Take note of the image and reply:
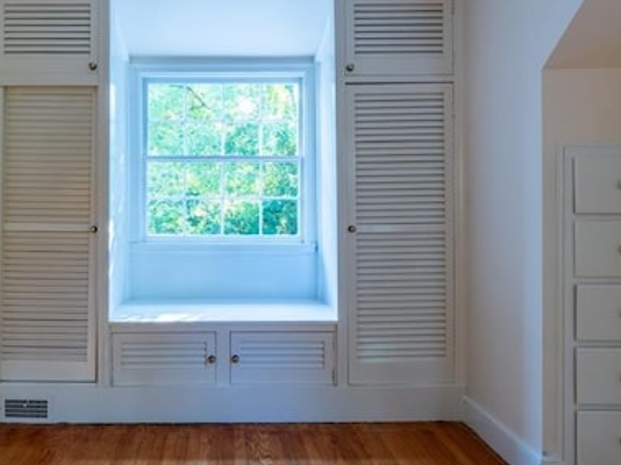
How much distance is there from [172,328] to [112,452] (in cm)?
61

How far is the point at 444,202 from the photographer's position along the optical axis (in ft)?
9.19

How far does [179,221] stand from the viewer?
11.0 feet

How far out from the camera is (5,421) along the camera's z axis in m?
2.52

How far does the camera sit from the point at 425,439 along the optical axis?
2.64 metres

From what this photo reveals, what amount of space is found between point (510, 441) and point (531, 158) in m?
1.16

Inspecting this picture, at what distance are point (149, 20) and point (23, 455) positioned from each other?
7.38ft

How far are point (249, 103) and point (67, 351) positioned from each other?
1.84 meters

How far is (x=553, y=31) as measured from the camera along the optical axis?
2.07 m

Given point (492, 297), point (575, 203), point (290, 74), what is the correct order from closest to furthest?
point (575, 203)
point (492, 297)
point (290, 74)

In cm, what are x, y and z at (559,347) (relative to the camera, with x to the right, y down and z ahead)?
(91, 42, 220)

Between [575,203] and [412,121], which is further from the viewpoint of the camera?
[412,121]

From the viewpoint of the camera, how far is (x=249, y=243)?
132 inches

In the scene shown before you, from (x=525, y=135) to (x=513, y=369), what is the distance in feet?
3.17

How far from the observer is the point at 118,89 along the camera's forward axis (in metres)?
2.91

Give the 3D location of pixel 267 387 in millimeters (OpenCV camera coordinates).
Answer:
(-222, 762, 2721)

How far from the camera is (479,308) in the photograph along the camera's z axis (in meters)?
2.72

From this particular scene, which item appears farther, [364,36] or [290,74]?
[290,74]

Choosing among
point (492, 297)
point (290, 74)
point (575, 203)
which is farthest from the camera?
point (290, 74)

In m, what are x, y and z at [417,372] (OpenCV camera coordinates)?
(0.51, 0.68, 2.82)

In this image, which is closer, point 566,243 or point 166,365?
point 566,243

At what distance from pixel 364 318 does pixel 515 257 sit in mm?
760

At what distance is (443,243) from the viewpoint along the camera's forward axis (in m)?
2.81
